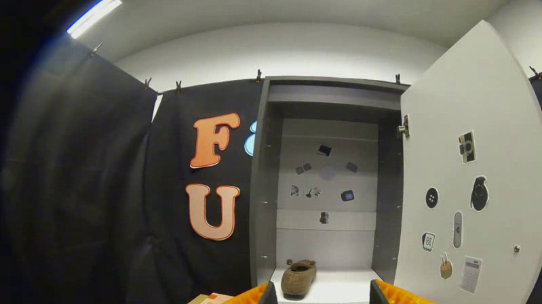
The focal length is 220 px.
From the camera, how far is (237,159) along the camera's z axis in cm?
100.5

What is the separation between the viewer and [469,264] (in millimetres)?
151

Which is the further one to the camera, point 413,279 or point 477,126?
point 413,279

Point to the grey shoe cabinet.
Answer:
(264, 183)

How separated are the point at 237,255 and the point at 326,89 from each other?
2.760 feet

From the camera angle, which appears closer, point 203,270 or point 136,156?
point 203,270

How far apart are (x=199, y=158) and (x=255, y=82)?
52.4cm

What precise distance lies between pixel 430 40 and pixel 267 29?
1.27 meters

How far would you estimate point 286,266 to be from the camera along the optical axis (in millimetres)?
667

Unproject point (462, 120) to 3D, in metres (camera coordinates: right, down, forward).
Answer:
(0.260, -0.068, 0.227)

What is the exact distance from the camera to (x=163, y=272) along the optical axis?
894mm

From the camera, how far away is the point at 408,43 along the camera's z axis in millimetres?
1244

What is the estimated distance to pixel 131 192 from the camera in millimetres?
980

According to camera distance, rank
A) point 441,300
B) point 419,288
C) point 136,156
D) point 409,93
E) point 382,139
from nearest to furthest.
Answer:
point 441,300
point 419,288
point 409,93
point 382,139
point 136,156

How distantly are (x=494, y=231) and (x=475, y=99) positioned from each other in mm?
199

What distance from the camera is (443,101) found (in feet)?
0.93

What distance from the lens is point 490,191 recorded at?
15.4 cm

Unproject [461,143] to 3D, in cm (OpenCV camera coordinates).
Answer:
(25.9, -3.0, 22.7)
